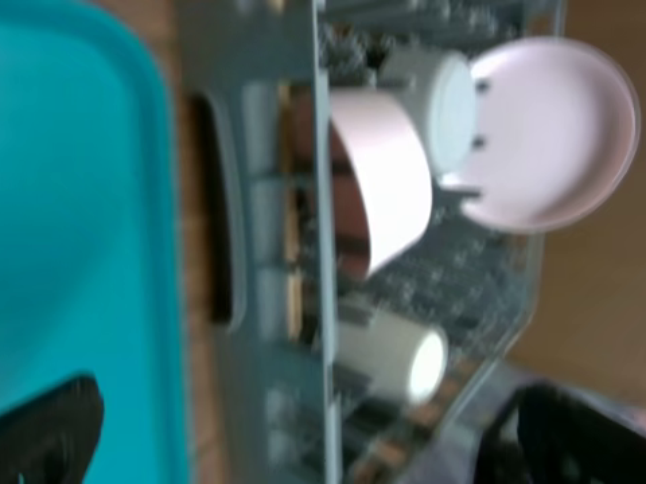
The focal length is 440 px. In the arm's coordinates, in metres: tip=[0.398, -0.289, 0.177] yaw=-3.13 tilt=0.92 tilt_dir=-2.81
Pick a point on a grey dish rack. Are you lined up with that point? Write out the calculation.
Grey dish rack: pixel (312, 430)
Where the gripper would land if lowered vertically: (6, 262)
Gap right in the picture ≈ 0.130 m
Gap up in the picture ≈ -0.122 m
Picture right, in the arm's axes = (cos(yaw), sin(yaw)) = (cos(-3.13), sin(-3.13)) = (-1.000, -0.012)
Picture up, in the arm's axes = (-sin(yaw), cos(yaw)) = (0.012, -1.000)
Move = gap right · picture right + gap up · picture up = 0.130 · (-1.000, -0.012) + (-0.122) · (0.012, -1.000) = (-0.131, 0.120) m
Goal = tip + move = (0.398, -0.289) + (-0.131, 0.120) = (0.267, -0.169) m
Length of the move = √((-0.131)² + 0.120²) = 0.178 m
Lined up (within 0.02 m)? 0.178 ≥ 0.02, so no
